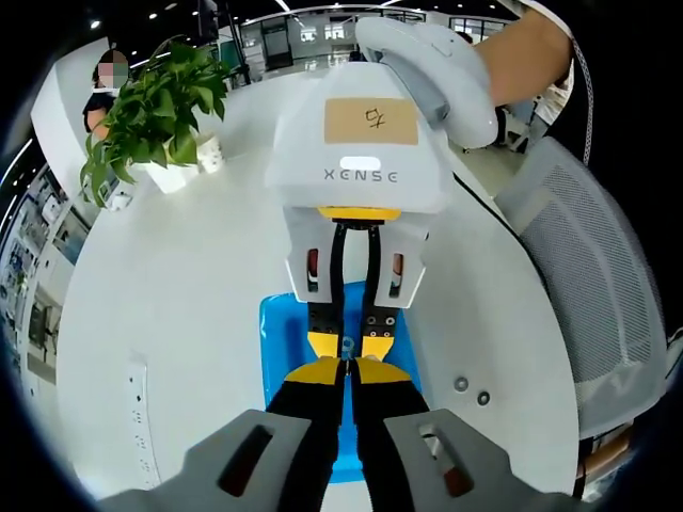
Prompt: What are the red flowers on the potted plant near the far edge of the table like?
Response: The potted plant has no red flowers that I can see, just green leaves.

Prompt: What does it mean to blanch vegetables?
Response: Boil briefly, then chill in ice water

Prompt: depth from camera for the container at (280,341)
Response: The distance from the camera to the container at (280,341) is 198 millimetres.

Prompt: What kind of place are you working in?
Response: I'm at a white table in a bright indoor space that looks like an office or lab.

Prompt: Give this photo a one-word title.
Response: Grippers

